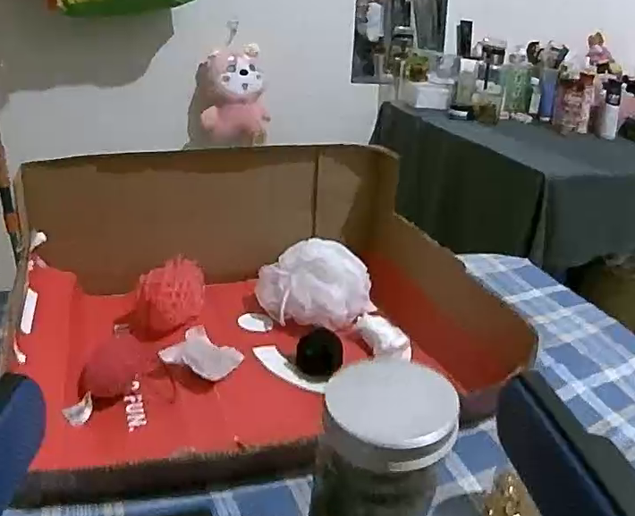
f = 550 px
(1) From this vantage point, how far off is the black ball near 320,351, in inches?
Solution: ~16.1 inches.
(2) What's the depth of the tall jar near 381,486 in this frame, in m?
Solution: ~0.207 meters.
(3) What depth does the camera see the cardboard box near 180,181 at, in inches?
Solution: ~19.3 inches.
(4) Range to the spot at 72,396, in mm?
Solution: ~352 millimeters.
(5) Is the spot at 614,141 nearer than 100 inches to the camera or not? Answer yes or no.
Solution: Yes.
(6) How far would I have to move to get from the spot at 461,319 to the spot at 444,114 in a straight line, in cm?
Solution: ~104.7 centimeters.
